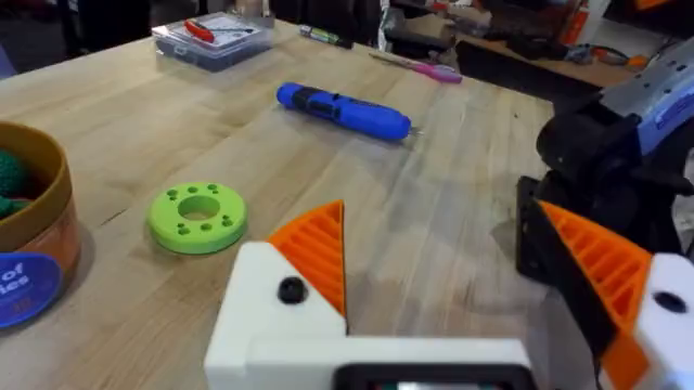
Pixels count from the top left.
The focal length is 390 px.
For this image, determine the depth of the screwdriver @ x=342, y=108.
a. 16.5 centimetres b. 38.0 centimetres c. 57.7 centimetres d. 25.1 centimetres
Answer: c
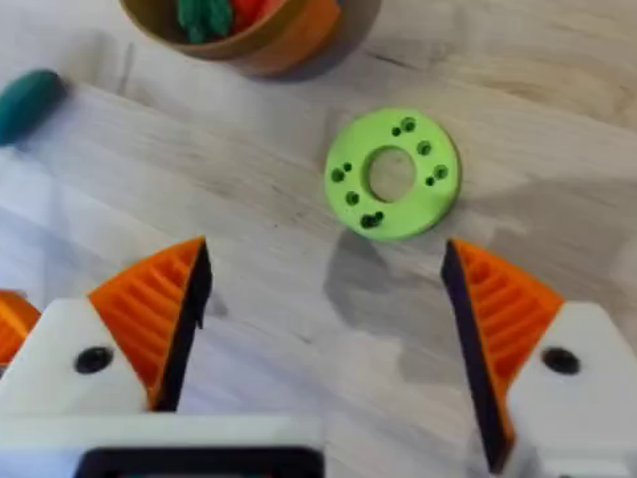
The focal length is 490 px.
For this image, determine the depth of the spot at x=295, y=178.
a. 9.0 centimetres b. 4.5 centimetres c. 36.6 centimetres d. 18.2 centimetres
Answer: c
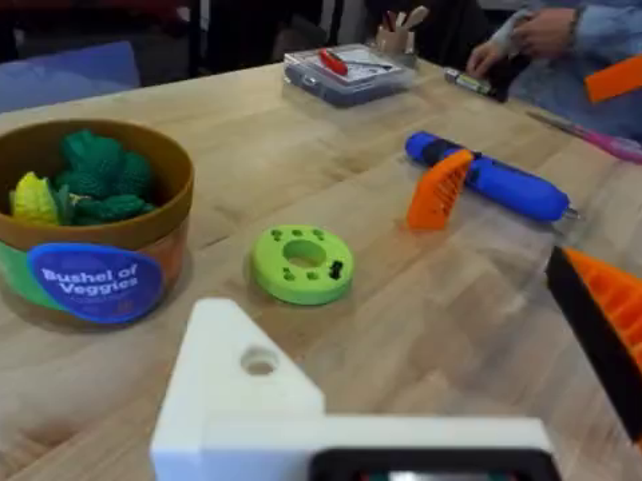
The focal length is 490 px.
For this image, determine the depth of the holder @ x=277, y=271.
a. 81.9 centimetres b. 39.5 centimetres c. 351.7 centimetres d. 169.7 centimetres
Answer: b
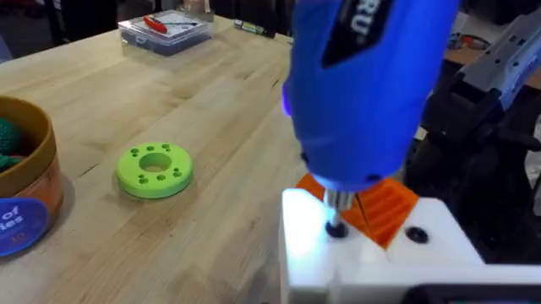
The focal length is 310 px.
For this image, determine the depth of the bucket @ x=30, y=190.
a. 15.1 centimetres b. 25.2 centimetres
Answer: b
